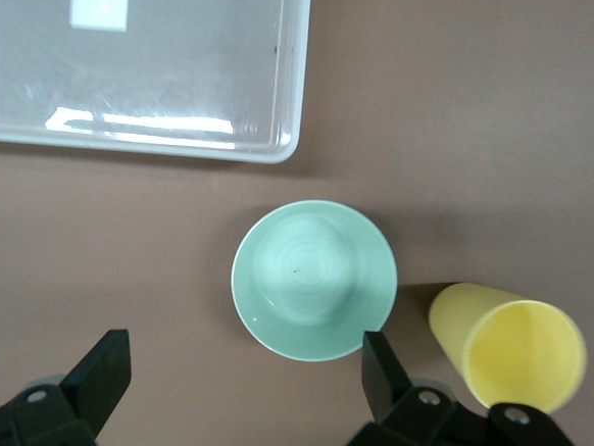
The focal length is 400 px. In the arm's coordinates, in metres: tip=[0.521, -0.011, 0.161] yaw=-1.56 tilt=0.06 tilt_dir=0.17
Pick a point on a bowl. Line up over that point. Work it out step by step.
Bowl: pixel (313, 273)
Where the gripper would land: (260, 274)
Gap right in the image ≈ 0.044 m
Gap up in the image ≈ 0.001 m
Image right, in the arm's axes = (cos(yaw), sin(yaw)) = (cos(-1.56), sin(-1.56)) = (0.011, -1.000)
Image up, in the arm's axes = (-sin(yaw), cos(yaw)) = (1.000, 0.011)
Move = gap right · image right + gap up · image up = 0.044 · (0.011, -1.000) + 0.001 · (1.000, 0.011) = (0.001, -0.044) m
New position = tip + move = (0.521, -0.011) + (0.001, -0.044) = (0.522, -0.055) m
Length of the move = √(0.001² + (-0.044)²) = 0.044 m
Already lined up (within 0.02 m)? 0.044 ≥ 0.02, so no
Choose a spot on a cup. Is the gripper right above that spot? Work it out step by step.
Cup: pixel (515, 348)
Where the gripper would land: (260, 274)
Gap right in the image ≈ 0.193 m
Gap up in the image ≈ -0.053 m
Image right, in the arm's axes = (cos(yaw), sin(yaw)) = (cos(-1.56), sin(-1.56)) = (0.011, -1.000)
Image up, in the arm's axes = (-sin(yaw), cos(yaw)) = (1.000, 0.011)
Move = gap right · image right + gap up · image up = 0.193 · (0.011, -1.000) + (-0.053) · (1.000, 0.011) = (-0.051, -0.194) m
New position = tip + move = (0.521, -0.011) + (-0.051, -0.194) = (0.470, -0.205) m
Length of the move = √((-0.051)² + (-0.194)²) = 0.201 m
Lined up (within 0.02 m)? 0.201 ≥ 0.02, so no
